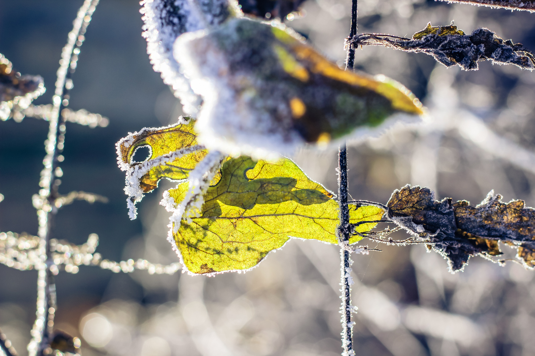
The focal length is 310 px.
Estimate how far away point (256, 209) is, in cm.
8.8
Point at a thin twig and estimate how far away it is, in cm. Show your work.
Position in the image: (368, 204)
Edge pixels: (347, 201), (388, 207)
Apparent size = √((388 - 347)² + (207 - 201)²) = 41 px
Real size ≈ 1.1 cm
Depth = focal length · real size / apparent size = 310 · 1.1 / 41 = 8.3 cm
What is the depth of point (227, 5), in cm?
6.3
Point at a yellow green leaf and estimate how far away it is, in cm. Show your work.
Position in the image: (258, 215)
Edge pixels: (173, 231), (381, 208)
Apparent size = √((381 - 173)² + (231 - 208)²) = 209 px
Real size ≈ 5.8 cm
Depth = focal length · real size / apparent size = 310 · 5.8 / 209 = 8.6 cm
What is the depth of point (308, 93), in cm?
5.3
